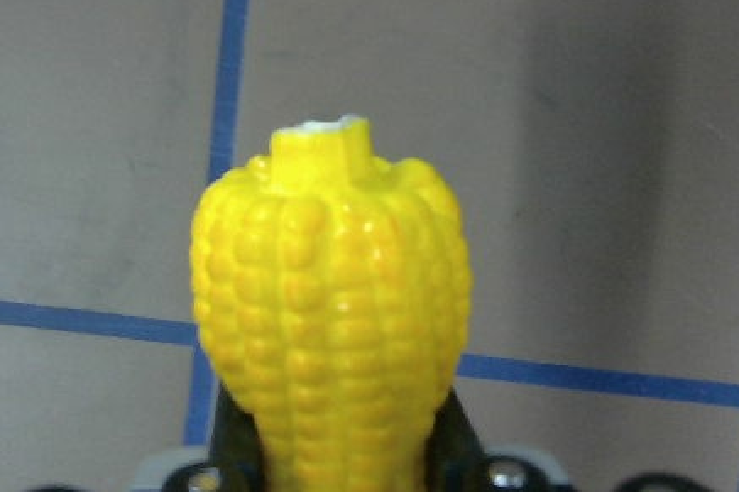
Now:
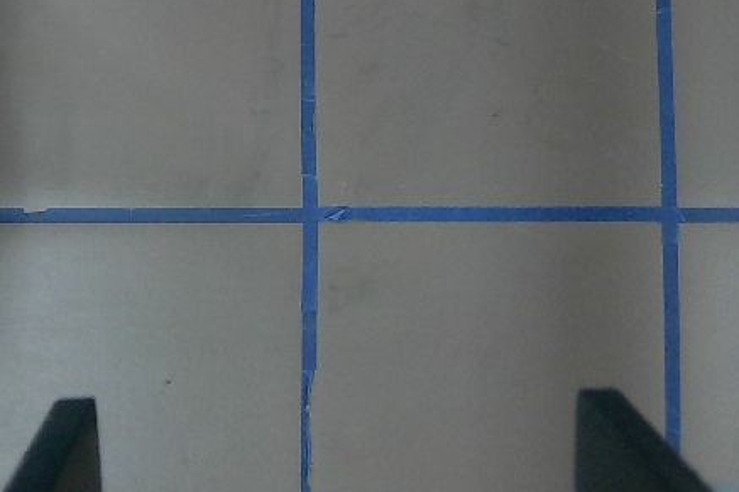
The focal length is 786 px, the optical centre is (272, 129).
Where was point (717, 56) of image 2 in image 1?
out of view
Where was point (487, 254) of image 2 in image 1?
hidden
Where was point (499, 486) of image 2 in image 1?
out of view
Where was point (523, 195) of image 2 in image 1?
[542, 342]
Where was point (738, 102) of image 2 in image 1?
out of view
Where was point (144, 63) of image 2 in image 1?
out of view
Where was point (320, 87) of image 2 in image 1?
[242, 136]
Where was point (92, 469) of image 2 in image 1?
on the gripper
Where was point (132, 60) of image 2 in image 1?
out of view
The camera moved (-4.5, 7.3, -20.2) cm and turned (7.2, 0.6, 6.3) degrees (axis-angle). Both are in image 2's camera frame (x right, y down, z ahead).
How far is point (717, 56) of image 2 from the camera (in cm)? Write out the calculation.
In image 1: out of view, so can't triangulate
Estimated depth: about 51.7 cm
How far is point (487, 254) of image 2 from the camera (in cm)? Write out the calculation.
In image 1: hidden, so can't triangulate
Estimated depth: about 51.4 cm
